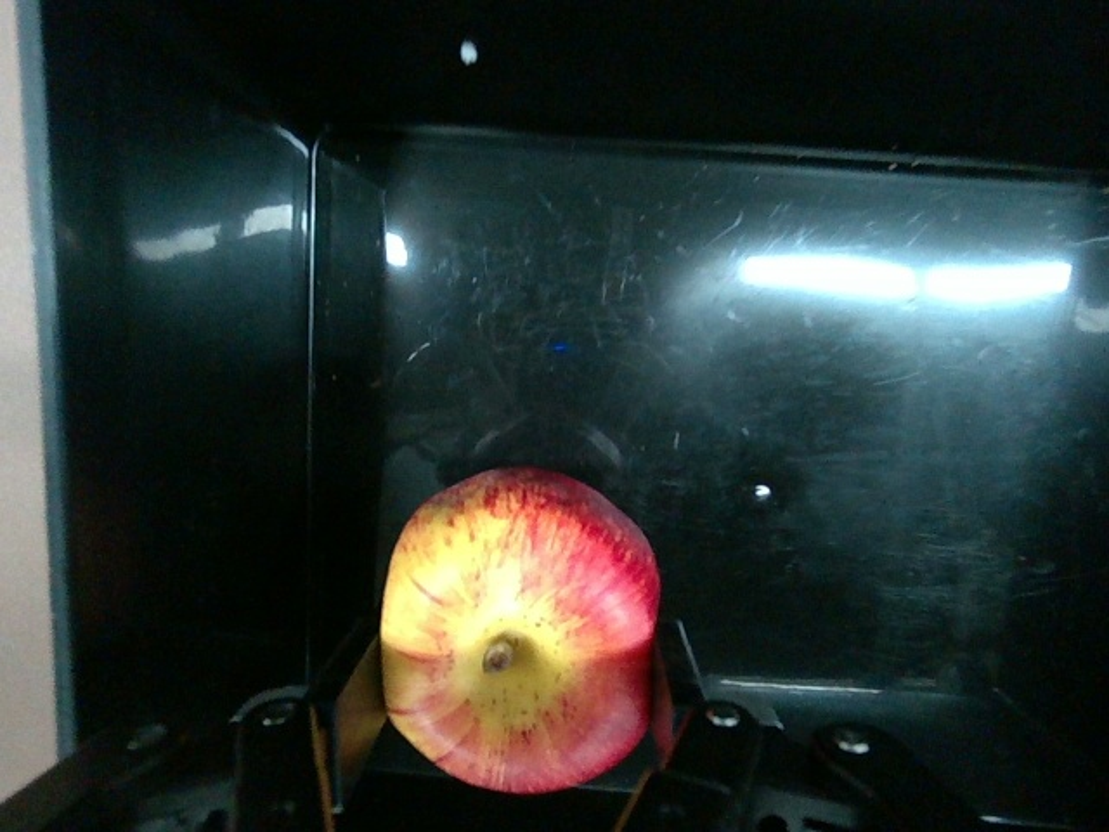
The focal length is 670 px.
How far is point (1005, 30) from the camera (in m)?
0.14
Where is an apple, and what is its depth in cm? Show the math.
Location: (522, 598)
Opposite edges: (381, 620), (652, 639)
Span in the image = √((652 − 381)² + (639 − 620)²) = 272 px
Actual span ≈ 5.9 cm
Distance = focal length × actual span / span in the image = 670 × 5.9 / 272 = 14.5 cm
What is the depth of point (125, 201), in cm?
13.3
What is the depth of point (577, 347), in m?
0.21
